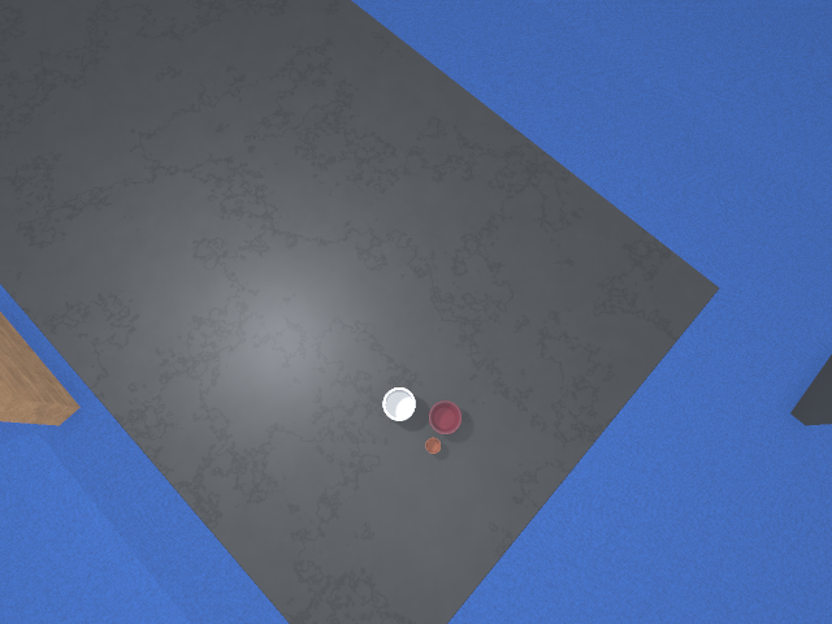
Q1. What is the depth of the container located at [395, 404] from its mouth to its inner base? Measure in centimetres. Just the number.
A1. 3.0

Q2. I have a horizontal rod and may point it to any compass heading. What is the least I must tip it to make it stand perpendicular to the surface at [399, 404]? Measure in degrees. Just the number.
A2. 90

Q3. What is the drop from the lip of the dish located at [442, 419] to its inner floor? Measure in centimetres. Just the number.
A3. 2.5

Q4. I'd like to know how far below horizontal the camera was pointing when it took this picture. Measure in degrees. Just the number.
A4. 73

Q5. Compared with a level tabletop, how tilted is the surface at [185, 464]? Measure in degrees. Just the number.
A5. 0

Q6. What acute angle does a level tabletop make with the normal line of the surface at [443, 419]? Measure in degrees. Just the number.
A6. 89

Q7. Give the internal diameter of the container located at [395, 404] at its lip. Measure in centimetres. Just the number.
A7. 5.9

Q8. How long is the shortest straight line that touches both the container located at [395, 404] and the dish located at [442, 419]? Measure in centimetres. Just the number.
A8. 3.2

